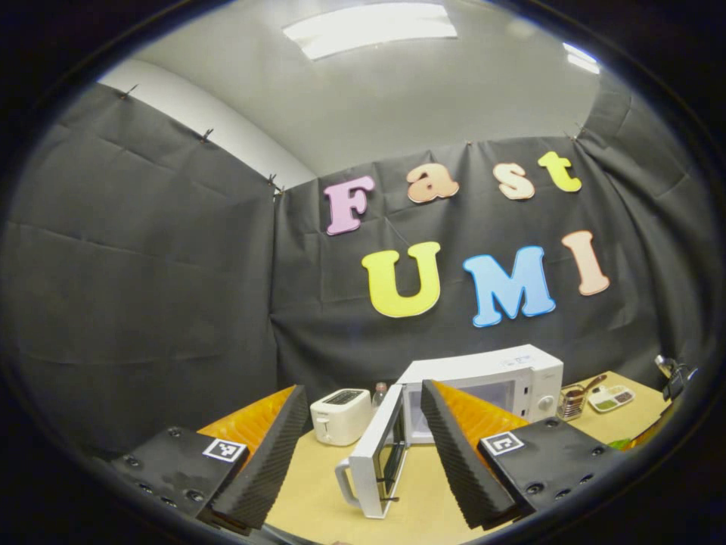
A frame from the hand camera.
* **the surface at (392, 375) camera range:** 0.89 m
* **the surface at (255, 137) camera range:** 2.07 m
* **the surface at (545, 185) camera range:** 0.89 m
* **the surface at (344, 145) camera range:** 2.51 m
